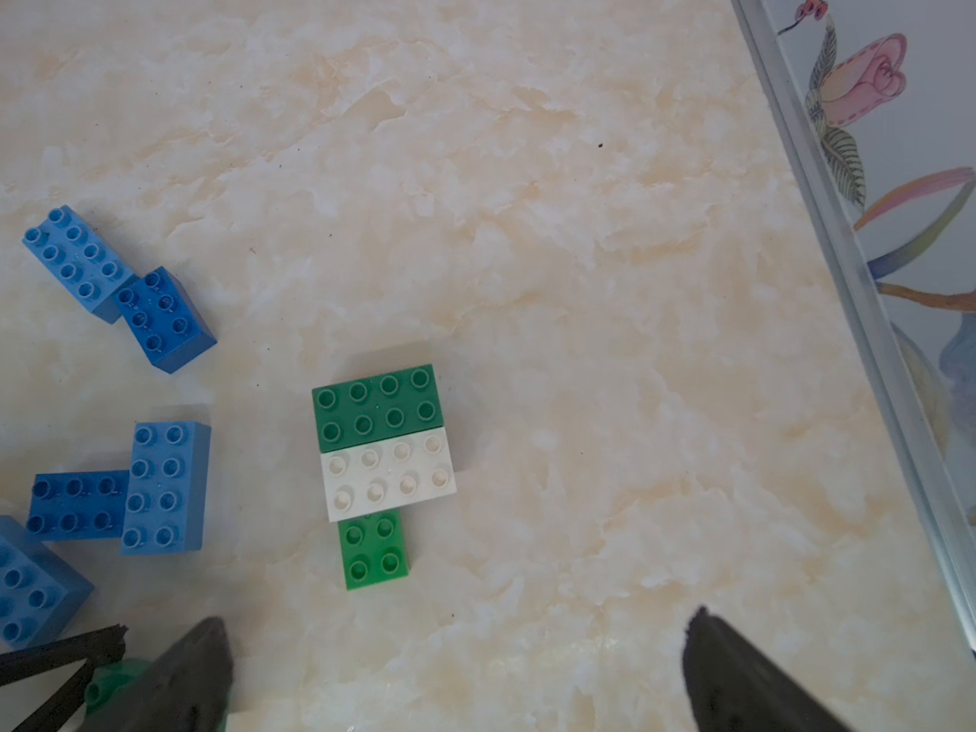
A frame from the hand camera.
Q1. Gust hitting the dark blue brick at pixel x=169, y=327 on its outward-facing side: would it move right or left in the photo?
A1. right

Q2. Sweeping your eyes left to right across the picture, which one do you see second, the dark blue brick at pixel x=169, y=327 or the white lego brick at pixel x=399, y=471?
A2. the white lego brick

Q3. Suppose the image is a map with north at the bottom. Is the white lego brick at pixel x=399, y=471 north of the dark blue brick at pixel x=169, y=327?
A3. yes

